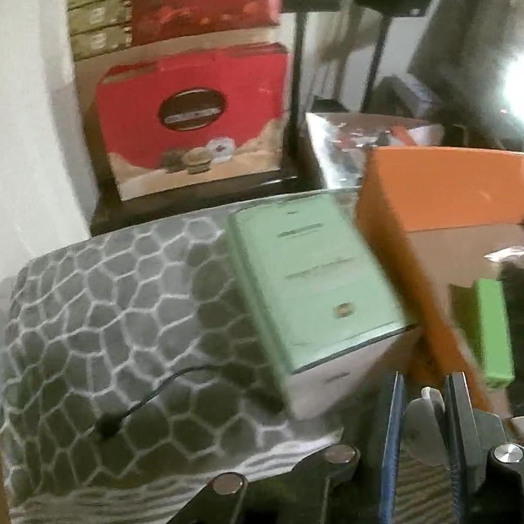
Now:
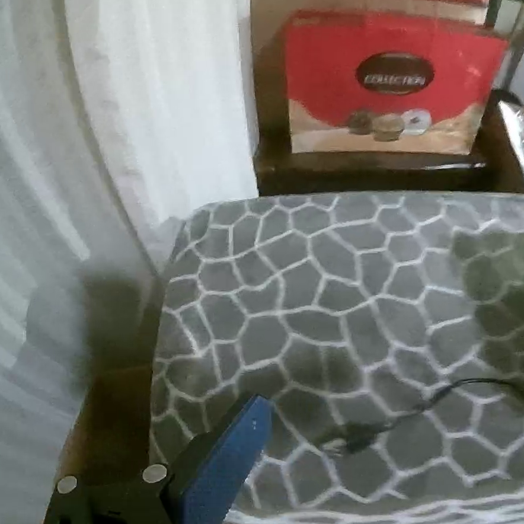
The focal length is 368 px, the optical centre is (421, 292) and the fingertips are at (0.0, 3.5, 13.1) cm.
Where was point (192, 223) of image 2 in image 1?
[18, 278]
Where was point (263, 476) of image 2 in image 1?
[58, 463]
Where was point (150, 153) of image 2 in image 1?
out of view
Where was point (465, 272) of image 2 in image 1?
[194, 278]
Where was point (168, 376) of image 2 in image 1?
[4, 396]
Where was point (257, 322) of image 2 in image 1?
[52, 346]
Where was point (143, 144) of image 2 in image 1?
out of view
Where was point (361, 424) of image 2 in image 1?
[109, 414]
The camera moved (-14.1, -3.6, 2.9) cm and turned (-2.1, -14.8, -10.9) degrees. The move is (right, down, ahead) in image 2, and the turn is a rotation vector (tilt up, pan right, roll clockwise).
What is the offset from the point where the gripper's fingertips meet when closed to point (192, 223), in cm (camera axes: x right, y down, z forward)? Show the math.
In image 1: (18, 278)
Lens distortion: too large to triangulate
Depth by eye ≈ 25.2 cm
Right of the camera ≈ -18.5 cm
Down from the camera ≈ -5.5 cm
Offset = (right, down, depth) − fingertips = (-18.5, -5.5, 25.2) − (0.0, 3.5, 13.1) = (-18.5, -9.0, 12.1) cm
Between the fingers? no
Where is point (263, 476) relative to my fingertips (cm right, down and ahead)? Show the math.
In image 1: (58, 463)
Lens distortion: too large to triangulate
Depth by eye ≈ 17.4 cm
Right of the camera ≈ -8.9 cm
Down from the camera ≈ 10.4 cm
Offset = (right, down, depth) − fingertips = (-8.9, 10.4, 17.4) − (0.0, 3.5, 13.1) = (-8.9, 6.9, 4.3) cm
Between the fingers? no
